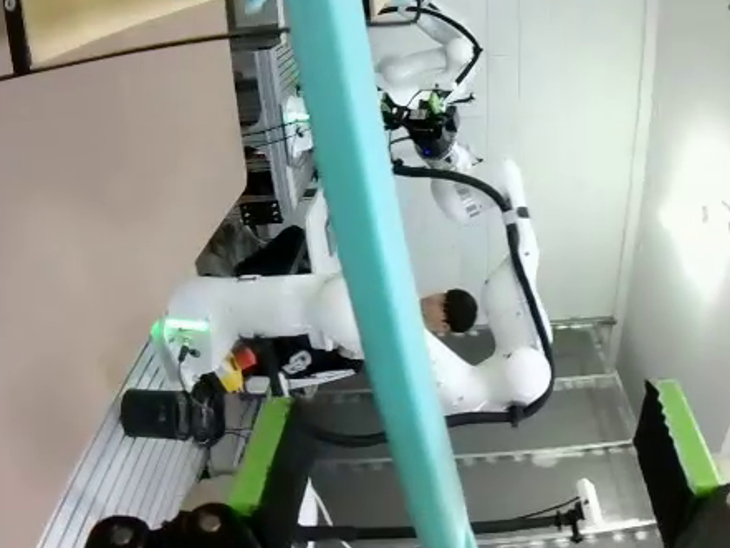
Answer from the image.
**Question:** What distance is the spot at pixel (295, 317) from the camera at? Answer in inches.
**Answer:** It's 41.0 inches away.

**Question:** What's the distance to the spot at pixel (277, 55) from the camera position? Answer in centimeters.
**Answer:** About 193.2 centimeters.

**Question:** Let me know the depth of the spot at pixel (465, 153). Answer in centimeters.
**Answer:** 116.7 centimeters, roughly.

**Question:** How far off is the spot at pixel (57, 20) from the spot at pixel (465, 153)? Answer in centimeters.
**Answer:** The distance is about 96.9 centimeters.

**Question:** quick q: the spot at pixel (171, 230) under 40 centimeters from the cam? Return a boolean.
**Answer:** False

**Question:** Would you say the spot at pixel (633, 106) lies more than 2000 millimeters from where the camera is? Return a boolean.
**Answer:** True

